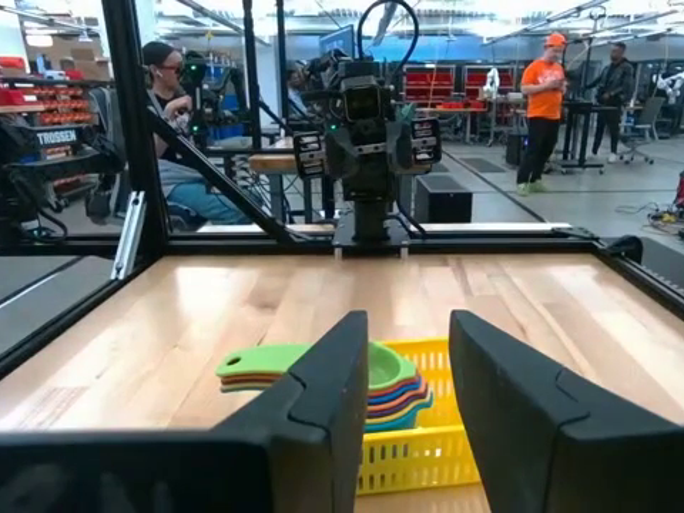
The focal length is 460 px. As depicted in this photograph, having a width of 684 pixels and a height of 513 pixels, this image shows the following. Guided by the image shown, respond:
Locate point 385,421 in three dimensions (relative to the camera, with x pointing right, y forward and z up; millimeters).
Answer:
(27, 277, -99)

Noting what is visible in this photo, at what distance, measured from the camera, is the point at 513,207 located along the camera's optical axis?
3836 mm

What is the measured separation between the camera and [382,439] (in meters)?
0.270

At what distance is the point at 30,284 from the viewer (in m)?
2.687

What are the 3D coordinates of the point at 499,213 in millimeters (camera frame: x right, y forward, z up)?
(1285, 3684, 354)

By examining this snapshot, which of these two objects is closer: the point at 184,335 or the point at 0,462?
the point at 0,462

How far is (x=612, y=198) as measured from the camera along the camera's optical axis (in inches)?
164.74

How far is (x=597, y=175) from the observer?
510.9 cm

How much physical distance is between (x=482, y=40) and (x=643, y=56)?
67.20 inches

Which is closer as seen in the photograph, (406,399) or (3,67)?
(406,399)

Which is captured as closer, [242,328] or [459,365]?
[459,365]

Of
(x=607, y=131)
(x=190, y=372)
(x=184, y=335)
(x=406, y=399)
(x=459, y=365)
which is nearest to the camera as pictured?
(x=459, y=365)

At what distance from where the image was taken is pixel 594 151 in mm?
5230

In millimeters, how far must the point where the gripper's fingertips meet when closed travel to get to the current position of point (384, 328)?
405

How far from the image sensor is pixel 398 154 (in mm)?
552

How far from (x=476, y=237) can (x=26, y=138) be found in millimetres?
765

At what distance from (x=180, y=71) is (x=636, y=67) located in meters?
4.771

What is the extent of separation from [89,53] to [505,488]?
557.6 centimetres

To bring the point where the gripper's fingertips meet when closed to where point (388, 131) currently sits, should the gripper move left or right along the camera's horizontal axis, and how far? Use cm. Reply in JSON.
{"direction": "right", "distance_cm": 4.1}

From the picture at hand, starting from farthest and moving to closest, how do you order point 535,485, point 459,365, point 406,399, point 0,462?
point 406,399, point 459,365, point 535,485, point 0,462

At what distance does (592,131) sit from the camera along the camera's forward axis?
5.251 metres

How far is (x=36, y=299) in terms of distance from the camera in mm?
2627

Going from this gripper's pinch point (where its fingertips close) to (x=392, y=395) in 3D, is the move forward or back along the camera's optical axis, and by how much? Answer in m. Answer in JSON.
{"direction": "forward", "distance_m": 0.174}

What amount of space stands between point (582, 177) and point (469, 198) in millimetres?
3436

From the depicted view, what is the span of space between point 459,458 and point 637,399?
192 millimetres

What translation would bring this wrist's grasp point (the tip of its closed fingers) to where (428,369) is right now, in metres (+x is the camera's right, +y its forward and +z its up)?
(0.051, 0.256, -0.072)

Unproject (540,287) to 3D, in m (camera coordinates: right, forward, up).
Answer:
(0.265, 0.597, -0.041)
